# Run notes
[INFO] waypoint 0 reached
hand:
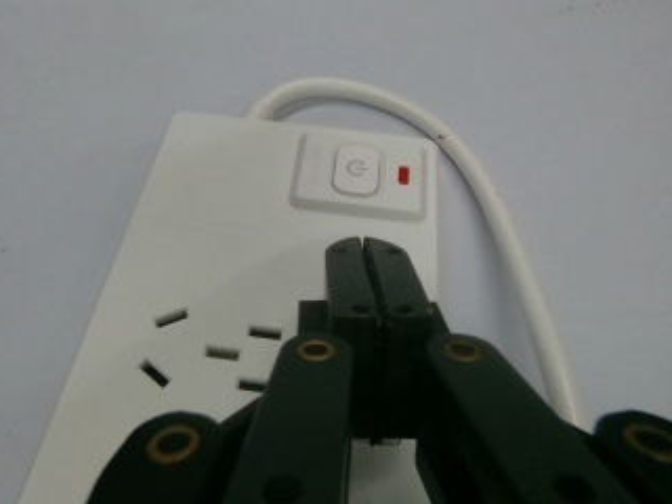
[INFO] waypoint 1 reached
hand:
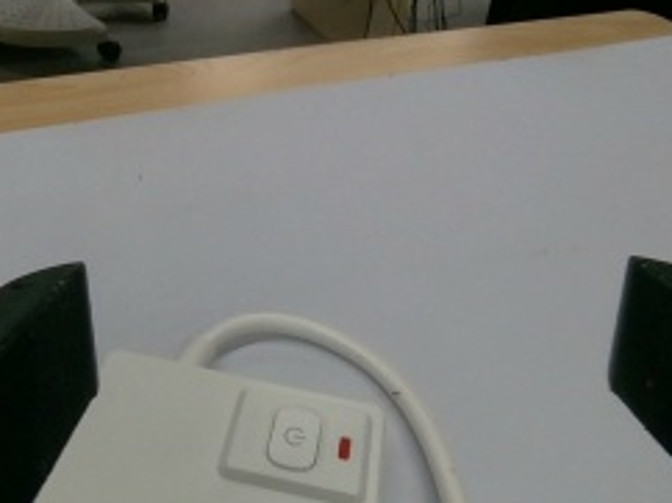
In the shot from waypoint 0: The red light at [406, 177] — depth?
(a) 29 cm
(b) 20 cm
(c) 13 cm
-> (c)
